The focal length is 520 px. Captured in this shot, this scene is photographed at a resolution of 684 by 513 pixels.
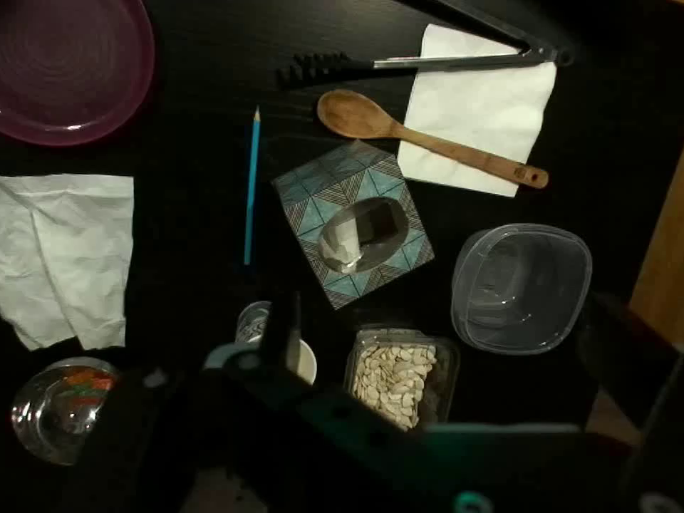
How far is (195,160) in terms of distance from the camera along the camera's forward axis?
554mm

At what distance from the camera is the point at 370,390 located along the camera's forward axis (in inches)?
25.84

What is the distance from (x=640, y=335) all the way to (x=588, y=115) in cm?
59.4

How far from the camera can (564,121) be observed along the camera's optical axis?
25.18 inches

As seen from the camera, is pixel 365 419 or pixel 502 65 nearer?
pixel 365 419

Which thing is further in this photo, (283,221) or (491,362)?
(491,362)

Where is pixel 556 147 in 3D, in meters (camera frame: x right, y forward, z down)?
(0.265, 0.648, -0.135)

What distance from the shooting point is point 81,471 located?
83 mm

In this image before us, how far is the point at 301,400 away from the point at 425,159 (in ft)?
1.802

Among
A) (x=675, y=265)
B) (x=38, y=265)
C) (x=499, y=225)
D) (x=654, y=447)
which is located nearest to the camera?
(x=654, y=447)

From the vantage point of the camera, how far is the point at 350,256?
0.529 metres

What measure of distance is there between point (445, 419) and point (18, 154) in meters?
0.571

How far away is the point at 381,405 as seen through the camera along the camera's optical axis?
2.204ft

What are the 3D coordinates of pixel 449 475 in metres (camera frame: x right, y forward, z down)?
(0.015, 0.074, 0.031)

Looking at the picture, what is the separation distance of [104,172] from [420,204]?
1.153ft

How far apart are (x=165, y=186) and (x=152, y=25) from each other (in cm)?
15.7

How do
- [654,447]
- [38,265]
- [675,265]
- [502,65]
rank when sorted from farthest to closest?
[675,265] → [502,65] → [38,265] → [654,447]

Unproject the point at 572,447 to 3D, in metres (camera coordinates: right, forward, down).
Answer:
(0.041, 0.092, 0.034)

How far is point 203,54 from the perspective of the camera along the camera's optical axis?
52.5 cm

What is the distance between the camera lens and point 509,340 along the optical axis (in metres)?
0.673

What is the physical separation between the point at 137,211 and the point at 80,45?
16.7cm

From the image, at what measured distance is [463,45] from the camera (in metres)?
0.582

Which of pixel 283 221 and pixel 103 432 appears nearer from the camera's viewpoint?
pixel 103 432
